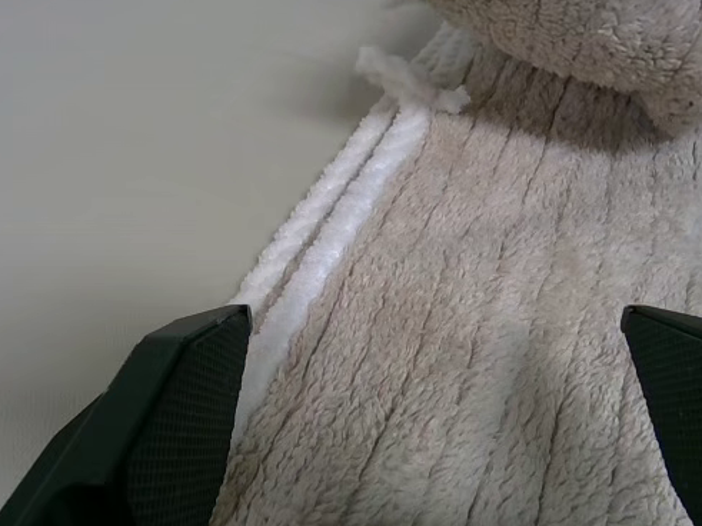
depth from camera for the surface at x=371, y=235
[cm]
14.3 cm
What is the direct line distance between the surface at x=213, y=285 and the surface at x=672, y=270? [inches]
4.7 in
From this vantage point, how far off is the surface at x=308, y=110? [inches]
7.7 in
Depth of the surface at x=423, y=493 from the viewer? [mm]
100 mm
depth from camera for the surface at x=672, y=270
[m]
0.145 m
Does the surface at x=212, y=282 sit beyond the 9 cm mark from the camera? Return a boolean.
true
